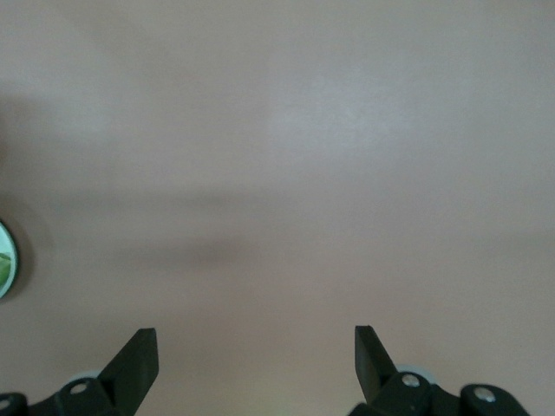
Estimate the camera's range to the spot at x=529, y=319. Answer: 24.2 in.
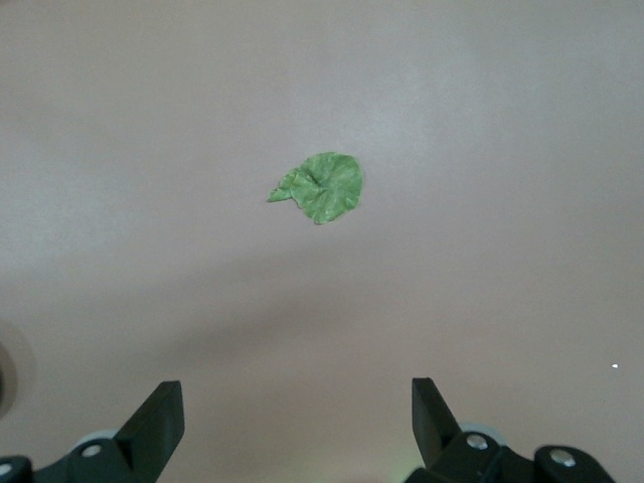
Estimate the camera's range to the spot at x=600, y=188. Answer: 23.5 in.
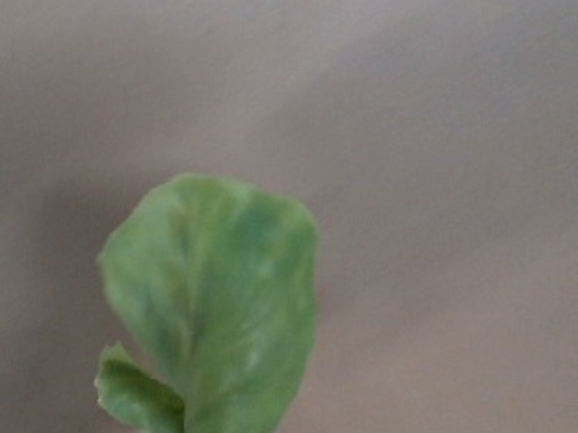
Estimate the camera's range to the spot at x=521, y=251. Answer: 9.3 in.
